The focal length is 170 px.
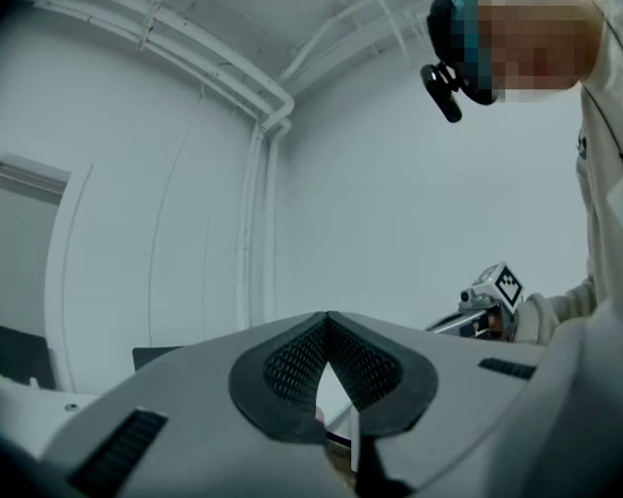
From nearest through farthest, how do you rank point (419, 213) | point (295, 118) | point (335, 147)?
point (419, 213), point (335, 147), point (295, 118)

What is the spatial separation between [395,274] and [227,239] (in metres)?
1.130

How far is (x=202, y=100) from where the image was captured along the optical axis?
100.4cm

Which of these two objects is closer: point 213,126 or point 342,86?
point 213,126

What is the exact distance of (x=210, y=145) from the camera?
3.548 ft

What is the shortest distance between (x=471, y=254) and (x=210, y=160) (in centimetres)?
179.9

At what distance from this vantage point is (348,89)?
1.362 meters

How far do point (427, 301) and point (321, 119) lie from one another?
6.231ft

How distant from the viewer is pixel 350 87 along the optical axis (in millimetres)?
1348

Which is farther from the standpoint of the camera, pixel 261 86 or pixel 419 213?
pixel 261 86

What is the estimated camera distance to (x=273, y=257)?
1327mm

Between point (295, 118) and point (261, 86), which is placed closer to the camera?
point (261, 86)

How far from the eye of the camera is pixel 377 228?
1.047 m

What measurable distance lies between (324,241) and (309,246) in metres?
0.135

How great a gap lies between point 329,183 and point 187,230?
1072 mm

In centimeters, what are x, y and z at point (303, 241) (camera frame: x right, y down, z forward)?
(-6.9, -5.9, 138.2)

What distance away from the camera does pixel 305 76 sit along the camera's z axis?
4.473 ft

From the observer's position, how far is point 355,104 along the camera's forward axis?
1.281m

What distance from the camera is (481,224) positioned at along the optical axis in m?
0.673

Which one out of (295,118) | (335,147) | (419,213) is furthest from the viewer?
(295,118)

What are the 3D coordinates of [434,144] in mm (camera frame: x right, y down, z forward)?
(817, -692, 850)

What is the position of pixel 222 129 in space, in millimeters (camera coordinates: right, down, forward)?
(-773, -985, 1167)

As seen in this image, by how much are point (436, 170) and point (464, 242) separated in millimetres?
485
